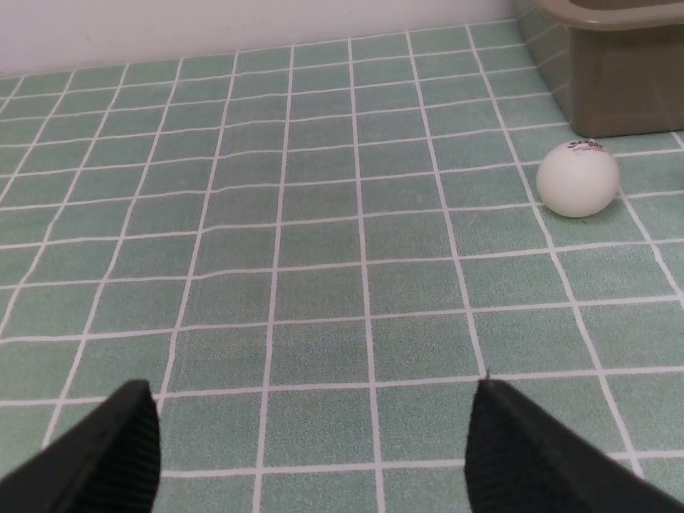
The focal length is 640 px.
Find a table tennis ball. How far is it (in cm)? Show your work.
Pixel: (577, 169)
Opposite edges: (578, 140), (578, 216)
Apparent size = 216 - 140 = 76 px
Actual size ~ 3.9 cm
Distance from the camera = focal length * actual size / apparent size = 640 * 3.9 / 76 = 32.8 cm
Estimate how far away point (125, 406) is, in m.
0.102
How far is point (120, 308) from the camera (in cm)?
34.2
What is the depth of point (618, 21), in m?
0.317
